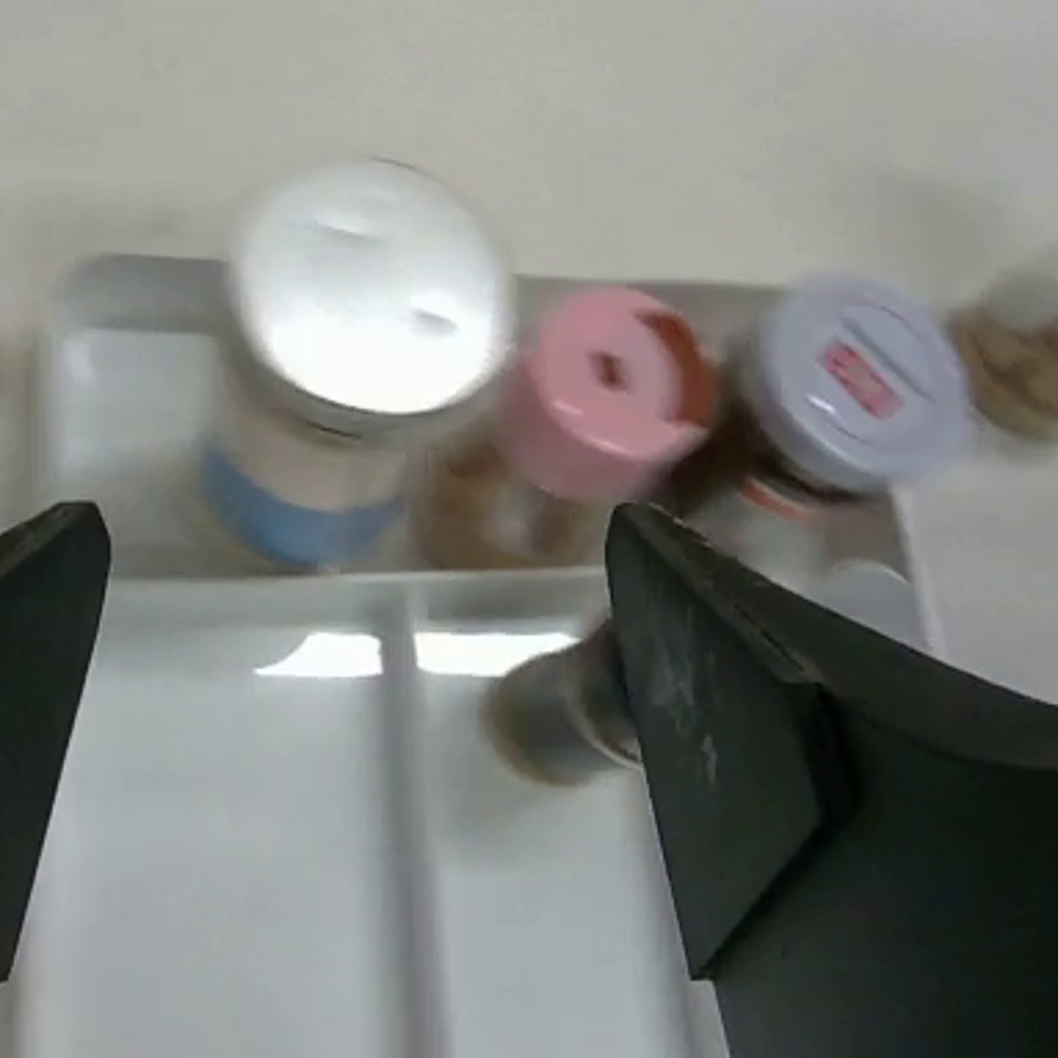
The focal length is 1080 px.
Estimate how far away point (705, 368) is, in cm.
26.8
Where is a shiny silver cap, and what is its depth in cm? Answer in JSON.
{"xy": [371, 291], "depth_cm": 20.8}
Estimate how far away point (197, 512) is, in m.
0.34
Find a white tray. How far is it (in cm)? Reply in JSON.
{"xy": [299, 866], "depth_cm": 30.2}
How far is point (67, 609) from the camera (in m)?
0.14
